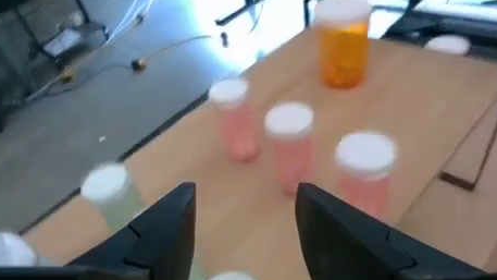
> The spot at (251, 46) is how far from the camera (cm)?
Somewhere near 247.2 centimetres.
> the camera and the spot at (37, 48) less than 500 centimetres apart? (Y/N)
Y
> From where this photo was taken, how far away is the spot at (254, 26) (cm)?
I'd estimate 266.3 centimetres.
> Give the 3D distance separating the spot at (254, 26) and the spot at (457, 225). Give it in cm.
approx 248.9 centimetres
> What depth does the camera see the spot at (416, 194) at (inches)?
The camera is 8.7 inches from the spot at (416, 194).
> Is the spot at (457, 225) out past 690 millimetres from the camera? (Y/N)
N
